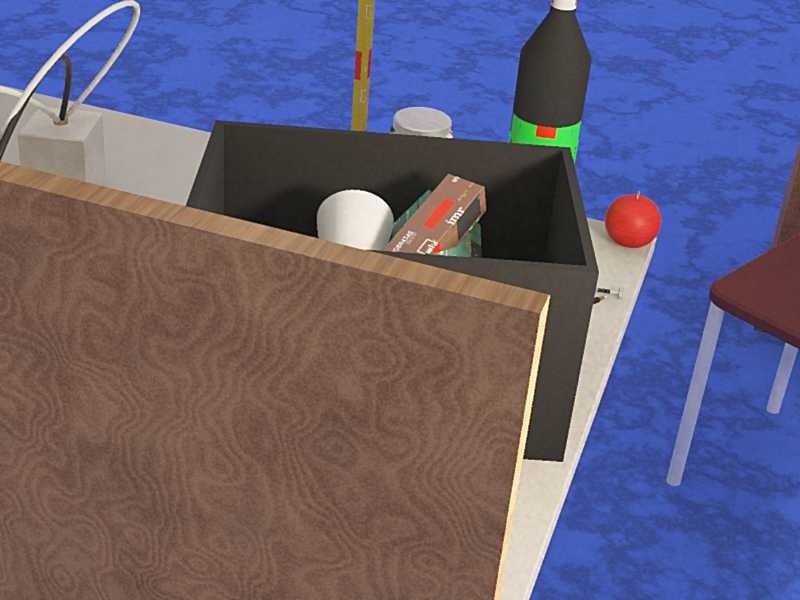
Estimate depth: point 525,203. Give it in metres. Just the number. 1.34
Estimate depth: point 51,93. Give it in metres. Just the number. 3.86
Estimate depth: point 470,267. Give it in metres. Just the number. 1.10
Estimate depth: point 221,211. Give it in metres. Just the number. 1.33
Estimate depth: point 544,374. Give it in metres. Just the number. 1.16
